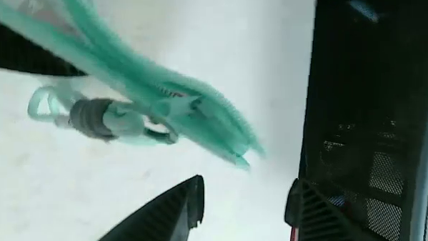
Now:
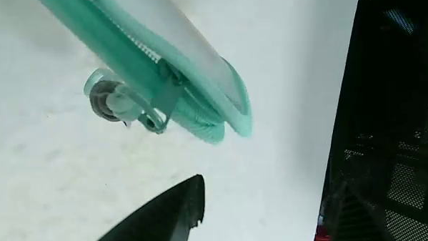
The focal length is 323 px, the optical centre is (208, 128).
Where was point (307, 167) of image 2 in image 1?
[279, 155]
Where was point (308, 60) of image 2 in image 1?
[270, 51]
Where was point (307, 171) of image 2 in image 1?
[279, 159]
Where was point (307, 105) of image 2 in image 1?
[273, 95]
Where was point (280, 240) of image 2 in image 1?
[258, 228]
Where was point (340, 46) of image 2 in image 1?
[301, 37]
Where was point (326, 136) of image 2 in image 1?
[294, 124]
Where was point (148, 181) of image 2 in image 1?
[119, 180]
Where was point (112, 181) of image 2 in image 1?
[81, 182]
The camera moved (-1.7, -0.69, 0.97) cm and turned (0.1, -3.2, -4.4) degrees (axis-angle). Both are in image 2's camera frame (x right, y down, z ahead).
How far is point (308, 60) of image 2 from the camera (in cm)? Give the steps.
Same point in image 1: (270, 51)
Lens distortion: small
Without the rotation = (270, 51) rotated by (-0.1, 3.2, 4.4) degrees = (295, 56)
Shift in x = 295 - 308 = -13 px
Pixels from centre = 295 - 208 = 87 px
Depth = (focal length · move right - pixels from centre · move ahead) / shift = (323 · (-1.7) - 87 · 0.97) / (-13) = (-549.1 - 84.39) / (-13) = -633.49 / (-13) = 48.7 cm
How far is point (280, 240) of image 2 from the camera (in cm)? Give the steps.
Same point in image 1: (258, 228)
Lens distortion: small
Without the rotation = (258, 228) rotated by (-0.1, 3.2, 4.4) degrees = (269, 234)
Shift in x = 269 - 280 = -11 px
Pixels from centre = 269 - 208 = 61 px
Depth = (focal length · move right - pixels from centre · move ahead) / shift = (323 · (-1.7) - 61 · 0.97) / (-11) = (-549.1 - 59.17) / (-11) = -608.27 / (-11) = 55.3 cm
